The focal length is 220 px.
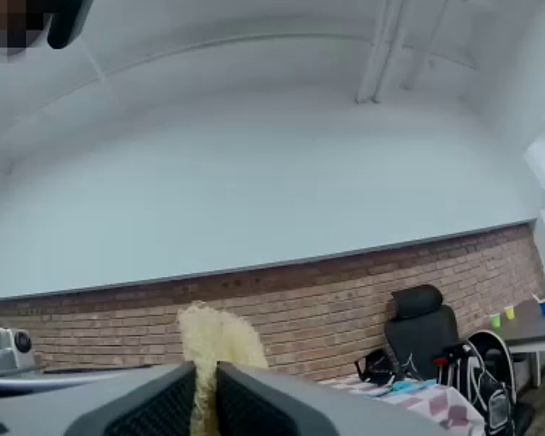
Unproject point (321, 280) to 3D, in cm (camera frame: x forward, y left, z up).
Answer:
(132.8, -31.1, -37.4)

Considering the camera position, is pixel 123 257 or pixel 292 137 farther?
pixel 292 137

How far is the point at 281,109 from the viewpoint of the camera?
6.316 feet

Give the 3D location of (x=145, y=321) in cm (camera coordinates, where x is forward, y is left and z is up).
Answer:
(106.5, 75.7, -62.9)

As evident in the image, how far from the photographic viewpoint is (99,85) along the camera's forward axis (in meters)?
1.493

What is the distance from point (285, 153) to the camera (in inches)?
64.49

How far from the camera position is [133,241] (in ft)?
3.861

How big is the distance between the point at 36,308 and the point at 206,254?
1.508m

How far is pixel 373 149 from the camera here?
1.773 metres

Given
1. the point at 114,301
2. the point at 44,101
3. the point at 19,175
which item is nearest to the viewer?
the point at 114,301

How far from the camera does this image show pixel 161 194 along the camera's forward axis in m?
1.375

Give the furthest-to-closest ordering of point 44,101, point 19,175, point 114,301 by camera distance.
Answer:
point 19,175 → point 44,101 → point 114,301

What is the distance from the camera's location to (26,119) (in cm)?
129.6

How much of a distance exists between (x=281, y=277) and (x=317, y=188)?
635mm

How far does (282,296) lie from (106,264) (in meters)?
1.140

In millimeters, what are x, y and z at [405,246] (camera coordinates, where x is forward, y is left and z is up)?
(1520, -952, -168)

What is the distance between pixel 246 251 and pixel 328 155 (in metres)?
0.980

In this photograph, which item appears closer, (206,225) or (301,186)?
(206,225)

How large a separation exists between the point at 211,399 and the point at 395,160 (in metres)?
2.016

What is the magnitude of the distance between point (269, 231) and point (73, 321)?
1.506 metres

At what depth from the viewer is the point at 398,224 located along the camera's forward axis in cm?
143.4

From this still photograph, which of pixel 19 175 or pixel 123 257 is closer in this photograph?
pixel 123 257

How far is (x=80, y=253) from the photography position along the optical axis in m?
1.091
